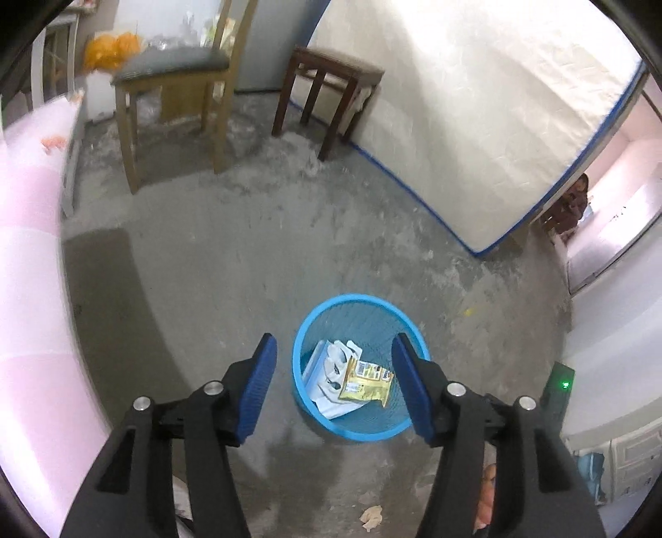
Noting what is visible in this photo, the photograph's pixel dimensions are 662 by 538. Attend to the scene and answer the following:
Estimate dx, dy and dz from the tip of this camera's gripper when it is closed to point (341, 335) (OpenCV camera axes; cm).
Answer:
(2.3, 8.6, 40.2)

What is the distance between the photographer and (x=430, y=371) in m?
0.092

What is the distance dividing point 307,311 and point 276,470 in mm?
394

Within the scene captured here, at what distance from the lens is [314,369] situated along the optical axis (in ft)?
1.637

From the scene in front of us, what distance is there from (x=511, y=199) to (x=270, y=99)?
4.625 ft

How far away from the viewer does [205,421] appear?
0.061 m

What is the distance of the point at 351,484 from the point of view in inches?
17.31

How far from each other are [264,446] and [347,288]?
0.469 m

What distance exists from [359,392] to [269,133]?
3.604ft

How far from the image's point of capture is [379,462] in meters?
0.487

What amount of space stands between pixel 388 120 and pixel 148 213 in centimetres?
104.3

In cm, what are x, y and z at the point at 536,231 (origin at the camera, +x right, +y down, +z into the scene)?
(200.4, -45.7, 186.5)

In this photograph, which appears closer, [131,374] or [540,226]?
[131,374]

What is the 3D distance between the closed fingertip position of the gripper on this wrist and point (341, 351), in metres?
0.408

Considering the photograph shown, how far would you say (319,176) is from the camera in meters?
0.951

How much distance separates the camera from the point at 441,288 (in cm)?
86.9

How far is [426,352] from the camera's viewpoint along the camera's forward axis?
1.420 feet

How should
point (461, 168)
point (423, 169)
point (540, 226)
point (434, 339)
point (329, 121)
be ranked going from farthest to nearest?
point (540, 226)
point (329, 121)
point (423, 169)
point (461, 168)
point (434, 339)

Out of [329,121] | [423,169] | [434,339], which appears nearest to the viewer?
[434,339]

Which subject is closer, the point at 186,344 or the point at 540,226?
the point at 186,344

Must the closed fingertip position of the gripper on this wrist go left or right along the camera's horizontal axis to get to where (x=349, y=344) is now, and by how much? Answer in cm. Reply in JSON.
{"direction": "right", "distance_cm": 4.0}

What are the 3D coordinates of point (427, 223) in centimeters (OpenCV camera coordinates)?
(42.7, -24.6, 105.5)

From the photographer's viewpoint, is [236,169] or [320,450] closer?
[320,450]

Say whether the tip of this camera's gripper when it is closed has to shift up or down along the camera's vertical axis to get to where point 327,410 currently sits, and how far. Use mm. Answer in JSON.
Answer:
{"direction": "down", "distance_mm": 227}

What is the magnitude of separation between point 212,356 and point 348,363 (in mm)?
293

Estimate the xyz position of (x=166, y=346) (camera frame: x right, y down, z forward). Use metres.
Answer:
(-0.363, 0.149, 0.463)

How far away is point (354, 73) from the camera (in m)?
0.666
